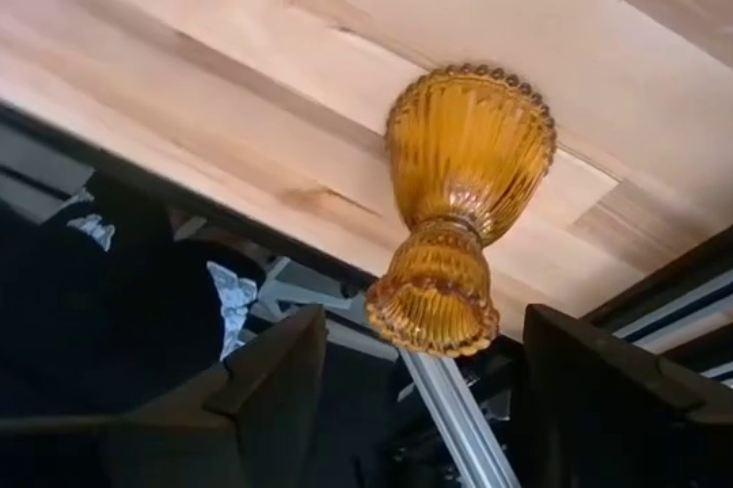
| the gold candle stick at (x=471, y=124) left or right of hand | Right. |
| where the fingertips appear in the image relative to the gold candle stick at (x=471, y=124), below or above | Below. |
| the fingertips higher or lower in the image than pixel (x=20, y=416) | Higher. |
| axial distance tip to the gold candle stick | 0.07 metres. |
